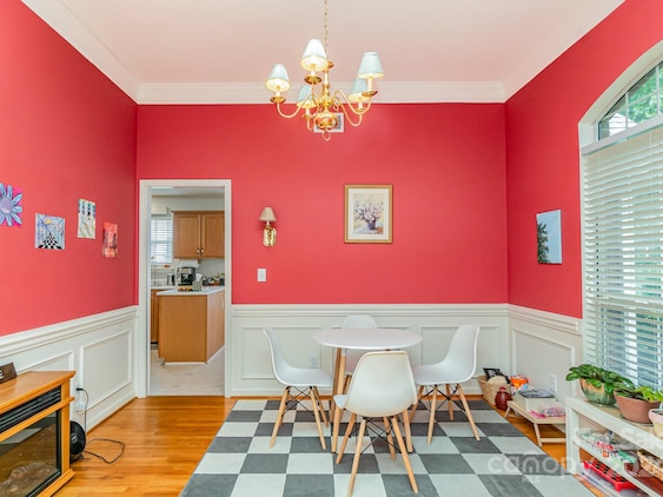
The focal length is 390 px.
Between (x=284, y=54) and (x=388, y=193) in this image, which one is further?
(x=388, y=193)

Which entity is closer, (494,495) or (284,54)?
(494,495)

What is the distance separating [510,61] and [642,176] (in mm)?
1657

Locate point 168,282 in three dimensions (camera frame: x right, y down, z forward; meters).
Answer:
(-2.91, 0.60, 6.82)

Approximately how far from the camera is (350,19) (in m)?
2.76

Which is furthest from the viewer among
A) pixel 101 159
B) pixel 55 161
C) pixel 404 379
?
pixel 101 159

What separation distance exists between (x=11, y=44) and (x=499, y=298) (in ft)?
14.0

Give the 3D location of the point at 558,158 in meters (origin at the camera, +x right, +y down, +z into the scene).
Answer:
(1.77, -0.70, 3.09)

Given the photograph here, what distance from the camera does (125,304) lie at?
11.7 feet

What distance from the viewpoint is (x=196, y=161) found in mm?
3809

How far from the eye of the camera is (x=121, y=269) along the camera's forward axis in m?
3.51

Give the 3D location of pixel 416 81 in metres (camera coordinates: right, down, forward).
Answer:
(0.82, -1.62, 3.79)

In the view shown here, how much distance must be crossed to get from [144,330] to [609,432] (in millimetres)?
3836

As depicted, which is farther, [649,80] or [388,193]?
[388,193]

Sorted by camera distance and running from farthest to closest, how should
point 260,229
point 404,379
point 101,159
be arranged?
point 260,229 → point 101,159 → point 404,379

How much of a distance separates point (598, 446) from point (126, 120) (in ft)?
14.4

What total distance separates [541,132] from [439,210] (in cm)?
107

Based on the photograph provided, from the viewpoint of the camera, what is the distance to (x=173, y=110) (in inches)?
150

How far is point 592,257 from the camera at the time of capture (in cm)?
276

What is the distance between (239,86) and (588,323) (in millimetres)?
3559

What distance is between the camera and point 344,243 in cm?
385

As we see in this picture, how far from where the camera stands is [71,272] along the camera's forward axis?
2742mm

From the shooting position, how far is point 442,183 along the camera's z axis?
389 centimetres
